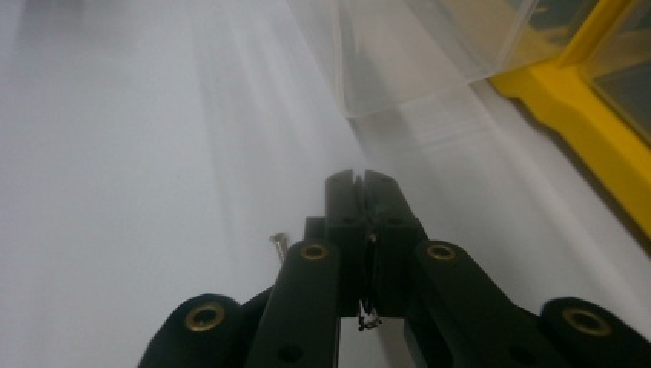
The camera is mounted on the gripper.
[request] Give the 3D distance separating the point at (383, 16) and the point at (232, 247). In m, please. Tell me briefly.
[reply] Approximately 0.101 meters.
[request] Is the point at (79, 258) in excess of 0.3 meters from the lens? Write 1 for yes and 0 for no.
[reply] 0
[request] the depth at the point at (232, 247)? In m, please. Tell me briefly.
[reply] Close to 0.136 meters.
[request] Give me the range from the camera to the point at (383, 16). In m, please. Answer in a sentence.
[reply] It's 0.096 meters away.
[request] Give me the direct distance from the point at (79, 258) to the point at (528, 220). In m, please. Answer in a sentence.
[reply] They're about 0.185 meters apart.
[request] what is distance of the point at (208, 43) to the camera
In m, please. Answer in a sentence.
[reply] It's 0.199 meters away.
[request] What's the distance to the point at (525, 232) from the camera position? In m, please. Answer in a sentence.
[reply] It's about 0.132 meters away.
